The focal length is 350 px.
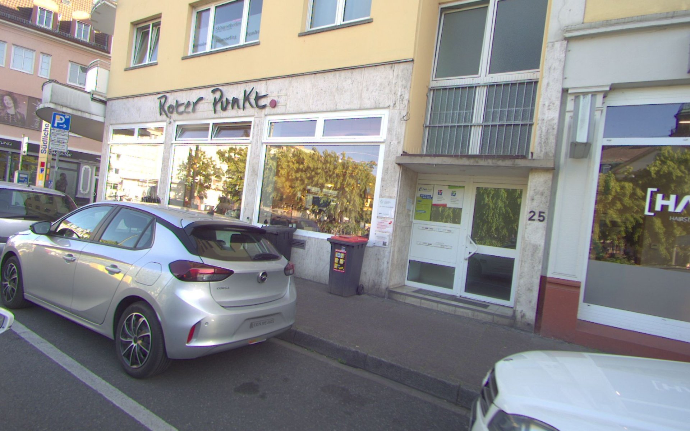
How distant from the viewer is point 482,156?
662 cm

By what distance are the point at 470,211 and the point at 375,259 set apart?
6.66 ft

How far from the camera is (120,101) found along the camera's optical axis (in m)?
11.8

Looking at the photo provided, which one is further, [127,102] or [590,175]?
[127,102]

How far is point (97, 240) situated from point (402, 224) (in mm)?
4889

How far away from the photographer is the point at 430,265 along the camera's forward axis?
825cm

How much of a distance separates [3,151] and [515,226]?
31.2m

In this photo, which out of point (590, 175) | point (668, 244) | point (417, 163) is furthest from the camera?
point (668, 244)

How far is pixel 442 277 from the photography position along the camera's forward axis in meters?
8.08

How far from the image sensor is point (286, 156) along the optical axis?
14.5 meters

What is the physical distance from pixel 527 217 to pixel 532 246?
96cm

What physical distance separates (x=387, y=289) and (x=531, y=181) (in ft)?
10.3

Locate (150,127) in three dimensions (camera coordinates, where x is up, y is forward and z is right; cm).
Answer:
(290, 1092, -605)

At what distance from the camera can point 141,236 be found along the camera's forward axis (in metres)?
3.28

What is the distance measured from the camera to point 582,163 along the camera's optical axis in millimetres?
5235

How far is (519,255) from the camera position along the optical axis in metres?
6.31

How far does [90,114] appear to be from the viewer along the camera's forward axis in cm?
1210

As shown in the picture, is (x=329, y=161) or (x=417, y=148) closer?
(x=417, y=148)

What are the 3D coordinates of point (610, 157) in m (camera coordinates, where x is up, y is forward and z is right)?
(0.96, 5.24, 3.90)

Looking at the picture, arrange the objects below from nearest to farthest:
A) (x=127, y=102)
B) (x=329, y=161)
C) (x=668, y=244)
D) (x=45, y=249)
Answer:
(x=45, y=249), (x=668, y=244), (x=127, y=102), (x=329, y=161)

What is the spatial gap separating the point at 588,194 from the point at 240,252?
4900 mm

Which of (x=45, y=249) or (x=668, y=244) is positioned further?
(x=668, y=244)

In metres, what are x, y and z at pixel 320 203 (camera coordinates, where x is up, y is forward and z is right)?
(1.83, 30.87, -2.28)
